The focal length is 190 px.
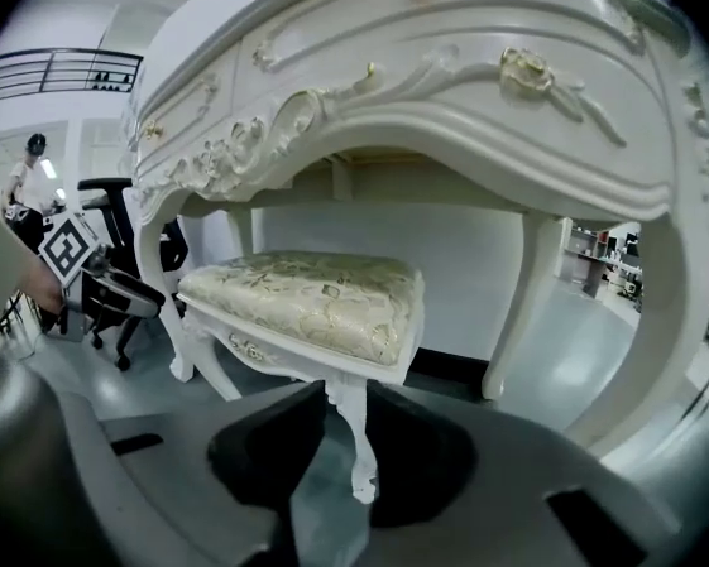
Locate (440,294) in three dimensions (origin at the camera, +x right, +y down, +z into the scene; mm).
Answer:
(246, 32, 521)

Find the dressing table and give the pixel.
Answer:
[450,89]

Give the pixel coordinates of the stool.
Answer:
[310, 298]

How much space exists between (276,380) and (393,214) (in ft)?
2.067

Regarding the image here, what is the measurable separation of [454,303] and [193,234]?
1.315 metres

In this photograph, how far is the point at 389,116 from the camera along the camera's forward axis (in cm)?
8.9

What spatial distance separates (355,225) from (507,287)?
0.459m

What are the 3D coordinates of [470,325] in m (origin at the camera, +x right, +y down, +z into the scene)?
(0.344, 0.121, 0.509)

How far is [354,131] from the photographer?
0.108 meters

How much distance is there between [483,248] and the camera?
43.7 centimetres

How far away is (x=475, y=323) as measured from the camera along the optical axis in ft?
1.645

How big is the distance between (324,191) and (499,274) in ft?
1.720

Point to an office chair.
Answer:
[118,219]

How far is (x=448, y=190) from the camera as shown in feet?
1.225

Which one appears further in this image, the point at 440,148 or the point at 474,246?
the point at 474,246

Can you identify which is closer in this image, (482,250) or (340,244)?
(482,250)

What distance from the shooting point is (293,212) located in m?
0.614

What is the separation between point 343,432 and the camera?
411 mm

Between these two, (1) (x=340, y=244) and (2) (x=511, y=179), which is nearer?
(2) (x=511, y=179)

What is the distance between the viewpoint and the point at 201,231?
857 millimetres
